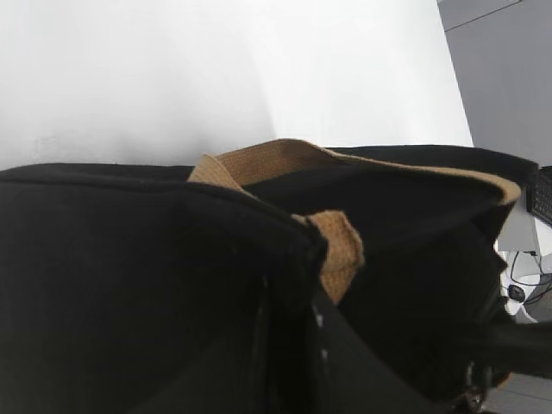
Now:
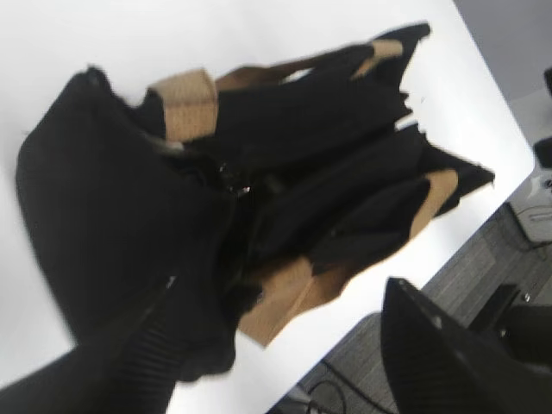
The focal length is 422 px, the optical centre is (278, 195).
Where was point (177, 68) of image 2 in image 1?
[162, 110]
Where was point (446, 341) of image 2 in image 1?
on the gripper
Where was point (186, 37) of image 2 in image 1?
[181, 74]
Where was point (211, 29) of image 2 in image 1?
[212, 70]
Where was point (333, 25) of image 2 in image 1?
[338, 91]
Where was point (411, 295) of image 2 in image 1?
on the gripper
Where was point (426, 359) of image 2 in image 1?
on the gripper
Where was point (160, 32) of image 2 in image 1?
[151, 61]
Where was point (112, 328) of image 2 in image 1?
on the gripper
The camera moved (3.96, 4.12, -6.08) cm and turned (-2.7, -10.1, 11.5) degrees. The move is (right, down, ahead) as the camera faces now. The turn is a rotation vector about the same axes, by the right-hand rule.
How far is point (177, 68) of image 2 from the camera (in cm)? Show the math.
In image 1: (162, 110)
Lens distortion: small
With the camera's turn undone = (162, 110) rotated by (2.7, 10.1, -11.5) degrees = (222, 110)
Shift in x = 222 - 177 = 45 px
Pixels from centre = 222 - 278 = -56 px
Depth = (focal length × move right - pixels from centre × move ahead) / shift = (422 × 3.96 - (-56) × (-6.08)) / 45 = (1671.12 - 340.48) / 45 = 1330.64 / 45 = 29.6 cm
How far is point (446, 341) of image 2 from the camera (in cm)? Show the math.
In image 1: it moves with the camera, so can't triangulate
Estimated depth ≈ 8.4 cm
